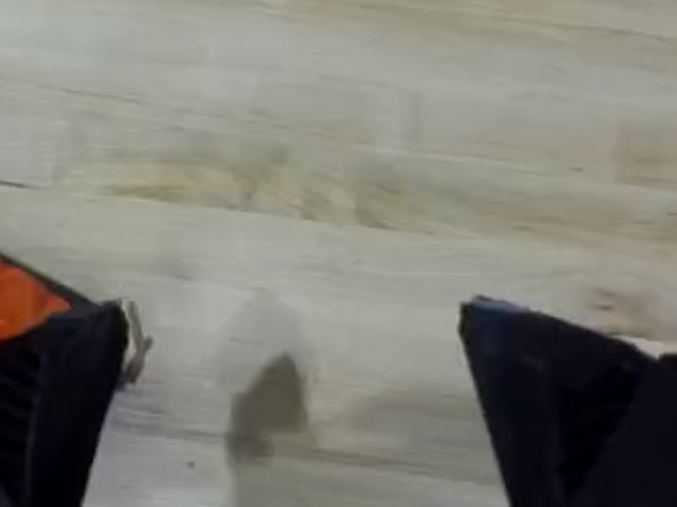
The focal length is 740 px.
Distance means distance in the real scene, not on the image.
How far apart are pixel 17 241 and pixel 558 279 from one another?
1.047ft

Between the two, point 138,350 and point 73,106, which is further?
point 73,106

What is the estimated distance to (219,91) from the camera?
45.7 cm

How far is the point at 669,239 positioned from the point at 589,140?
7.4 cm

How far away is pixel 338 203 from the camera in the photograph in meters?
0.44

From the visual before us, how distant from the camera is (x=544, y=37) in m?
0.47

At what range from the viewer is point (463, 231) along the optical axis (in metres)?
0.44

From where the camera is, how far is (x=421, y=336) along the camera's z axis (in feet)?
1.39

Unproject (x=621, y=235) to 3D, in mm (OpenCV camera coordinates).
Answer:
(163, -10, 442)

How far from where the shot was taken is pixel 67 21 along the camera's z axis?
467 millimetres

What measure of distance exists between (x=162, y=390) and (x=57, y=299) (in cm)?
7.8

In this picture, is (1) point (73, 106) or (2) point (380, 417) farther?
(1) point (73, 106)

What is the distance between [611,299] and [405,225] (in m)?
0.12

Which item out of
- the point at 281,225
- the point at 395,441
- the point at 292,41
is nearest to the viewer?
the point at 395,441

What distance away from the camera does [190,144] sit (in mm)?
448

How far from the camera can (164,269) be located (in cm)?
43.0

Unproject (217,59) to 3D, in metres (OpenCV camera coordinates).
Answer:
(-0.077, -0.122, 0.463)

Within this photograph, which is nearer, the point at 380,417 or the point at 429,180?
the point at 380,417

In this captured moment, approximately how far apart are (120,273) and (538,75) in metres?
0.28

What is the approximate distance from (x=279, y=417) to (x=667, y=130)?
0.29 meters

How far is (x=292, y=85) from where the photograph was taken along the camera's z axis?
460mm

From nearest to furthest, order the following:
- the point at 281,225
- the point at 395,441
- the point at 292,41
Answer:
1. the point at 395,441
2. the point at 281,225
3. the point at 292,41

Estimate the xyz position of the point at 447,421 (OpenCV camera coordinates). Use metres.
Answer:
(0.060, 0.093, 0.413)
